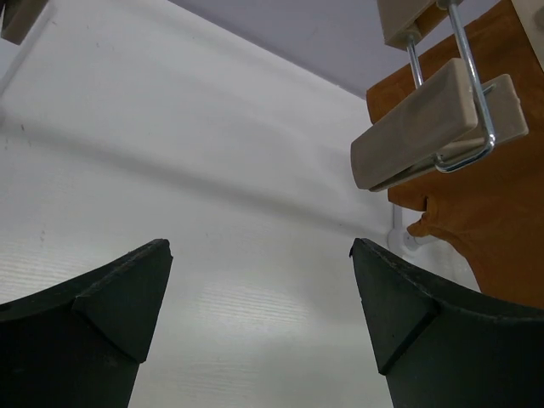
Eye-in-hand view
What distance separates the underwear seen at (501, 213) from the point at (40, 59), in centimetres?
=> Measured point to point, the underwear seen at (501, 213) and the point at (40, 59) are 58.1cm apart.
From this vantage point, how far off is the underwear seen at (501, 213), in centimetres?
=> The depth of the underwear seen at (501, 213) is 37.4cm.
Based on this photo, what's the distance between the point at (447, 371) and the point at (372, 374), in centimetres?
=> Taking depth into account, the point at (447, 371) and the point at (372, 374) are 48.0cm apart.
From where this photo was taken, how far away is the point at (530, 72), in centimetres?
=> The range from the camera to the point at (530, 72) is 30.1cm.
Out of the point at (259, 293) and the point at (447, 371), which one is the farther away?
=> Of the point at (259, 293) and the point at (447, 371), the camera is farther from the point at (259, 293).
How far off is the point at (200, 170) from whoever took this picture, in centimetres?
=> Along the camera's viewing axis, the point at (200, 170) is 46.2cm out.
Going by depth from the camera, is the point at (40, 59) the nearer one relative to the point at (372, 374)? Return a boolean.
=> True
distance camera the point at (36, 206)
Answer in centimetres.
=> The z-distance from the camera to the point at (36, 206) is 35.9cm.
